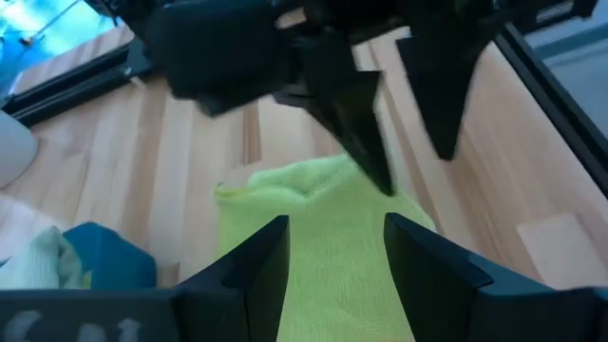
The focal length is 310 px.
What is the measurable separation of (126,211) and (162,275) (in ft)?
0.326

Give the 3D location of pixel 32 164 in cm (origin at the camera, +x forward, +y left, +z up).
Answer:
(44.3, 39.9, 1.4)

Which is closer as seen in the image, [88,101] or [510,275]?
[510,275]

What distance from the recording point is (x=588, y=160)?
8.02 inches

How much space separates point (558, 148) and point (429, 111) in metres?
0.115

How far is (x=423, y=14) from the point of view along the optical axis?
6.02 inches

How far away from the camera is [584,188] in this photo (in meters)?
0.197

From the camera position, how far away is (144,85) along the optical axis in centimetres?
44.0

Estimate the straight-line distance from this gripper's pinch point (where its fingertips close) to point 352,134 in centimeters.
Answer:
5.1

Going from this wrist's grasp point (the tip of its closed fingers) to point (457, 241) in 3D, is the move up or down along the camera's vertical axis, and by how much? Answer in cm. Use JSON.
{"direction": "down", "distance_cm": 2.7}

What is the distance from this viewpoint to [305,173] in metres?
0.257

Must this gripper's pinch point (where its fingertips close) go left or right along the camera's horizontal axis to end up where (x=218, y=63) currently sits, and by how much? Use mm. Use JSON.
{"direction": "left", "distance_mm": 39}

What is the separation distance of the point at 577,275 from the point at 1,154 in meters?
0.625

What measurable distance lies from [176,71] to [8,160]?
0.491 meters

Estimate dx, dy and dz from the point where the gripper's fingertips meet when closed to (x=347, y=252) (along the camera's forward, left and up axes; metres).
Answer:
(0.115, -0.019, -0.038)

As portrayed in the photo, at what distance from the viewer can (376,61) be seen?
31.1 cm

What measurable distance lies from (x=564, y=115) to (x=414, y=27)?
0.500ft

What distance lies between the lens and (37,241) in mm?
232

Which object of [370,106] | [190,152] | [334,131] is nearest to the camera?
[370,106]

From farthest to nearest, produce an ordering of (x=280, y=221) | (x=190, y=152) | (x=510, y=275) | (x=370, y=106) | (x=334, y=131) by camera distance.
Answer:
(x=190, y=152), (x=334, y=131), (x=370, y=106), (x=280, y=221), (x=510, y=275)

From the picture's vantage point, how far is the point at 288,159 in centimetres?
28.9

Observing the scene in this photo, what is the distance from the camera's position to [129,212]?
32.8 cm

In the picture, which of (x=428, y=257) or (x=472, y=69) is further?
(x=472, y=69)

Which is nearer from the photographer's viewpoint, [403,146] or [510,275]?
[510,275]

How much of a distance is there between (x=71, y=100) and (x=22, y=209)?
0.586 ft

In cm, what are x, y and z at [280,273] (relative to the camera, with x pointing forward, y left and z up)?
(8.7, 0.7, -2.8)

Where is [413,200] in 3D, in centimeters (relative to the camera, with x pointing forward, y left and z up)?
(23.0, -8.0, -2.0)
